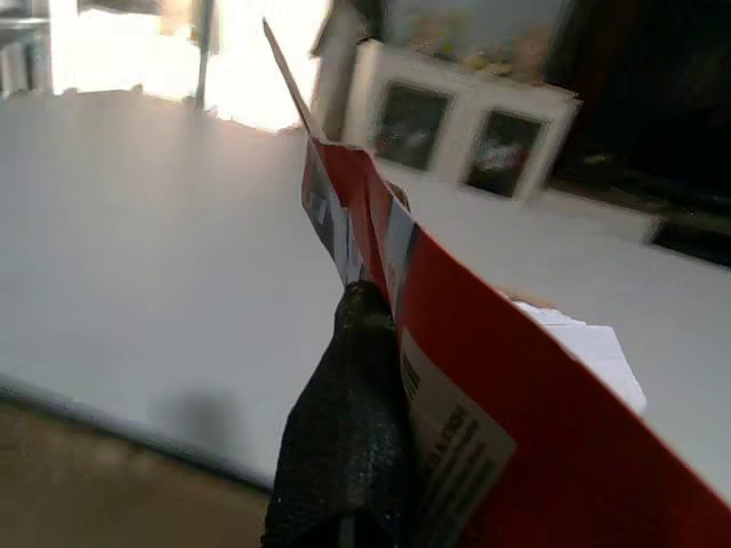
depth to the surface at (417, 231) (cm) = 6.2
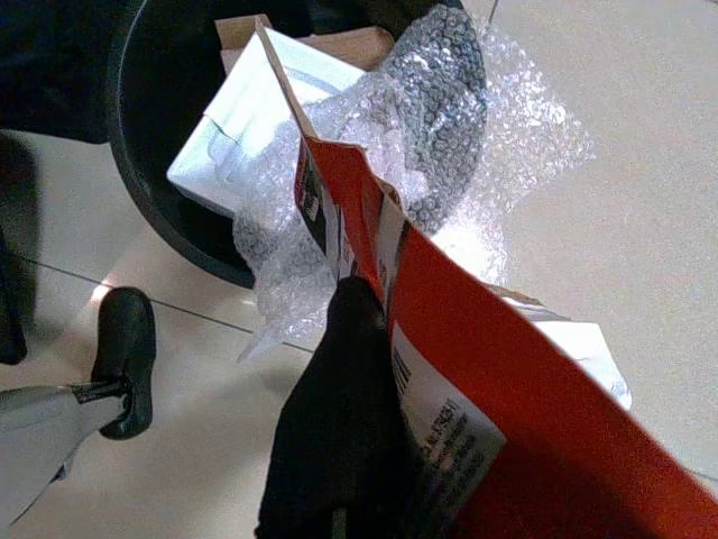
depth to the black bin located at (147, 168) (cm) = 29.4
